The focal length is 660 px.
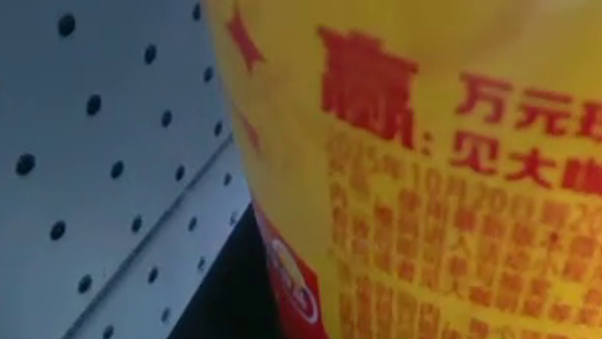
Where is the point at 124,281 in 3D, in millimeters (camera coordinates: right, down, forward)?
(-52, 34, 216)

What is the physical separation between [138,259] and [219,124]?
0.177 feet

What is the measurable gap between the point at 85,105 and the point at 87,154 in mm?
13

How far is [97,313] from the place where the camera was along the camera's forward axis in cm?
20.9

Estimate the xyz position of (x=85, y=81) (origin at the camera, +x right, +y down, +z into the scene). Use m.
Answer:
(-0.051, -0.022, 0.174)

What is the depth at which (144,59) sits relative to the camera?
7.68 inches

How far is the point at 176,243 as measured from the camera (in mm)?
239

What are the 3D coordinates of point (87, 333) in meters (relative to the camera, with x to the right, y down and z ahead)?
(-0.060, 0.048, 0.207)

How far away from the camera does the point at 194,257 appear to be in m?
0.254

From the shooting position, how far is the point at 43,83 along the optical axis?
16.2 centimetres

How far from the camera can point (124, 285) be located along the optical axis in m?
0.217

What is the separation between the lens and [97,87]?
17.9 cm

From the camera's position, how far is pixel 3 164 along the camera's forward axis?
159mm

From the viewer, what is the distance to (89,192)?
18.9cm
